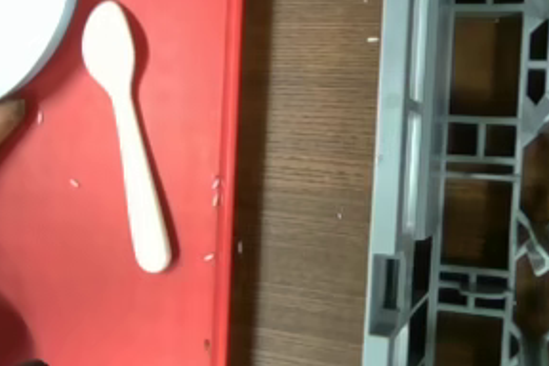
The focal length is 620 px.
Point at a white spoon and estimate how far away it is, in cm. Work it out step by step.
Position in the image: (107, 31)
Edges: (98, 7), (163, 269)
Size in the image = √((163 − 98)² + (269 − 7)²) = 270 px
True size ≈ 15.7 cm
Depth = focal length × true size / size in the image = 620 × 15.7 / 270 = 36.1 cm
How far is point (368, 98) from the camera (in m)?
0.322
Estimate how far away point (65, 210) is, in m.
0.373
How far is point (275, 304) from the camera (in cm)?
33.9
